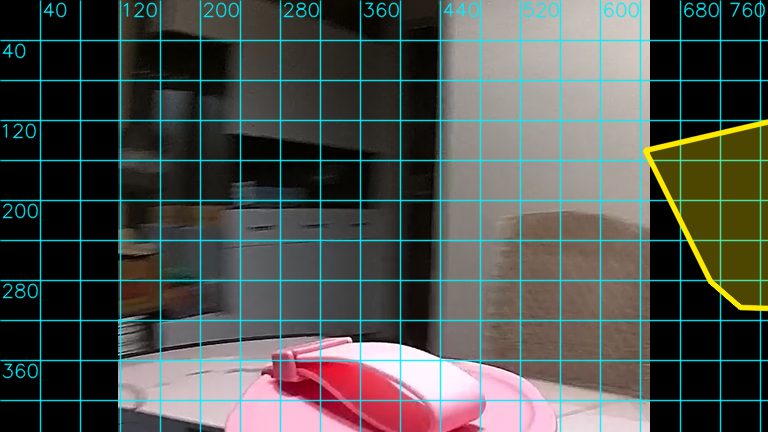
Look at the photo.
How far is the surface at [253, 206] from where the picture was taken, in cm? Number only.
267
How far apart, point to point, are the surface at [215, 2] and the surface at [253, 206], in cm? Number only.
103
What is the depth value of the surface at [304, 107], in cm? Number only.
280
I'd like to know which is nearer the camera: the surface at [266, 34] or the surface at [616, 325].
surface at [616, 325]
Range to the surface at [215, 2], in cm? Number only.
227
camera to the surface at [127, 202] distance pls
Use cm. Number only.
236
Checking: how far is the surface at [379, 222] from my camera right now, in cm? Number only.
332
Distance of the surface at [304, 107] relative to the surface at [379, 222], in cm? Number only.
89
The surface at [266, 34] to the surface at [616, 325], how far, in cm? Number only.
212
